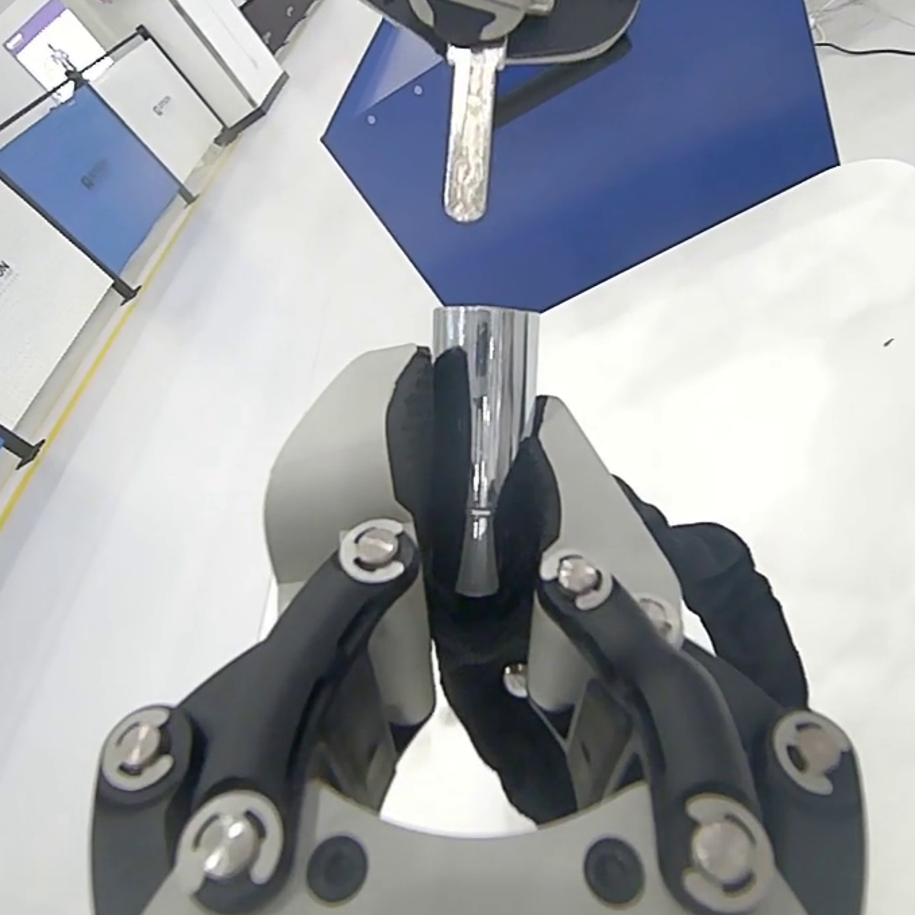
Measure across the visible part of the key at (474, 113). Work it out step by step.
Physical size ≈ 3.0 cm
Endpoints: (471, 223), (476, 49)
Size in the image = √((476 - 471)² + (223 - 49)²) = 174 px
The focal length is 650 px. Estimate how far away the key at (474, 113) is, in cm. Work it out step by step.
Depth = focal length × physical size / size in the image = 650 × 3.0 / 174 = 11.2 cm
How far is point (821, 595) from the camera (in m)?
0.318
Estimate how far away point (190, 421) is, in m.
2.404
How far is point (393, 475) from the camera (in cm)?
9.4
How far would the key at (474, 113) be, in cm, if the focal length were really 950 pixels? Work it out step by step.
Depth = focal length × physical size / size in the image = 950 × 3.0 / 174 = 16.4 cm
